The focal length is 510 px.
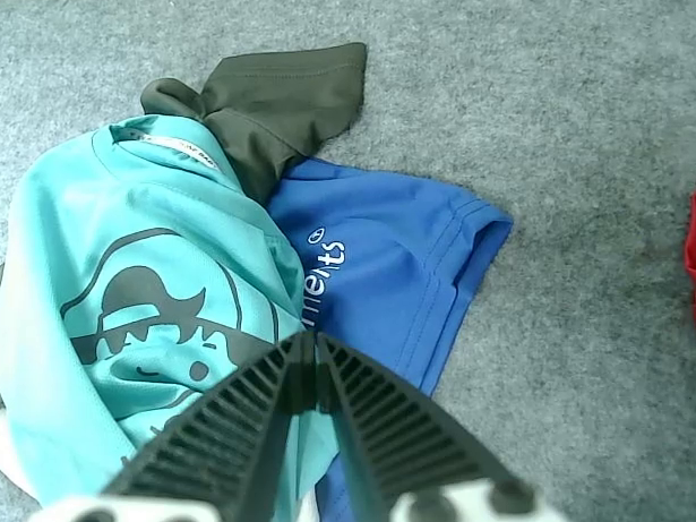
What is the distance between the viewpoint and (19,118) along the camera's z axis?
1.323 feet

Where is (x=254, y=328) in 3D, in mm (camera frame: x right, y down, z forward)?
(-46, 34, 252)

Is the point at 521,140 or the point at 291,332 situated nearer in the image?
the point at 291,332

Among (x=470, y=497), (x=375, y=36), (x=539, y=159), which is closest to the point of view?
(x=470, y=497)

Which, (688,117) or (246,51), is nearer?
(688,117)

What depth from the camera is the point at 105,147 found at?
0.301 m

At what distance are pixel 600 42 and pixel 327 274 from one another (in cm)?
21.1

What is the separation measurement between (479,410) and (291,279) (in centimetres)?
12.7

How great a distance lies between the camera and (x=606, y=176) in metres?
0.288

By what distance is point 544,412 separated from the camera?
0.273 metres

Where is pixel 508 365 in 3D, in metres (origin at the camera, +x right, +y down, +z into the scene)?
(0.088, 0.057, 0.282)

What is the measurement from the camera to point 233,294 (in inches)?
10.08

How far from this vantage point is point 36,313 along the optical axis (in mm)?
236

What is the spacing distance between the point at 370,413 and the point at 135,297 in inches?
8.05

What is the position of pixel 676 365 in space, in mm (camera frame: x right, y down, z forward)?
(167, 53, 263)

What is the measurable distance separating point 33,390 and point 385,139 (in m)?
0.231

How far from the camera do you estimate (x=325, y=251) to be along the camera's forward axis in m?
0.307

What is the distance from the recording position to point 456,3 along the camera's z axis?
1.080 ft

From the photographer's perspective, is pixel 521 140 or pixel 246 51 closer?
pixel 521 140

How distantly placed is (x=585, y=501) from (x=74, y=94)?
1.428 feet

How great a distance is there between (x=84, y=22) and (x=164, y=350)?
1.008 ft

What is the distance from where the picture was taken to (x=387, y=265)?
29.0 cm

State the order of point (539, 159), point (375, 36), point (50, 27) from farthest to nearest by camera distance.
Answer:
point (50, 27) → point (375, 36) → point (539, 159)
